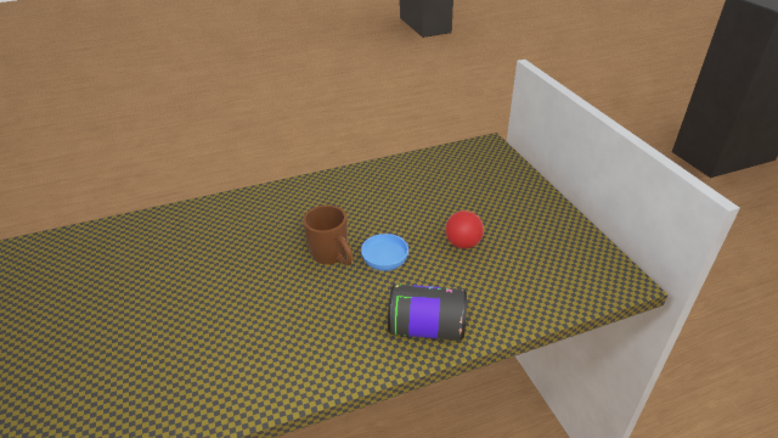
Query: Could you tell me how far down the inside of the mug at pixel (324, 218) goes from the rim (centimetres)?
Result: 7.5
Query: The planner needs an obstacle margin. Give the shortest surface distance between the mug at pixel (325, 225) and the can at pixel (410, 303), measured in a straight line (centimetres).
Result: 9.6
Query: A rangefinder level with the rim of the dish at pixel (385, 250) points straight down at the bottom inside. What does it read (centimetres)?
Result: 1.4
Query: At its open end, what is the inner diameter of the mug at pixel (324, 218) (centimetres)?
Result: 6.4
